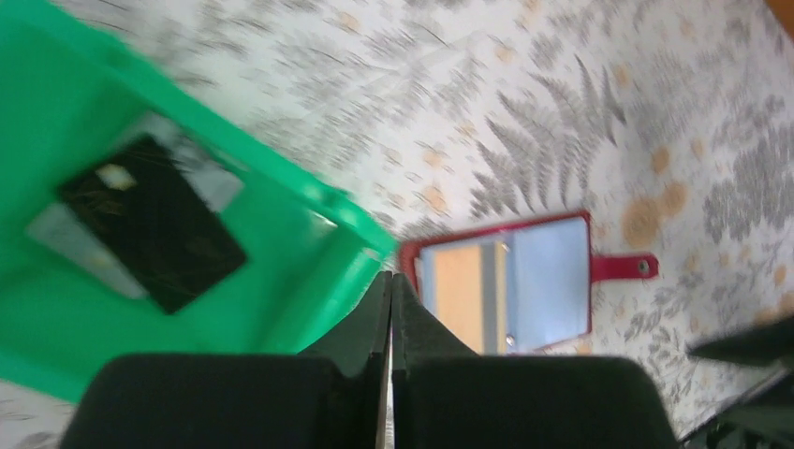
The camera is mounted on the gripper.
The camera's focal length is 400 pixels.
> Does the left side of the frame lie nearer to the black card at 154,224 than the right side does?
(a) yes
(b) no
(a)
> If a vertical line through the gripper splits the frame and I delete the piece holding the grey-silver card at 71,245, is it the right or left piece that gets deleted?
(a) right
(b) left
(b)
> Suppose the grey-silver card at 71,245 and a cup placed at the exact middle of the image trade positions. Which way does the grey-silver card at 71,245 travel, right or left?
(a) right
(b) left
(a)
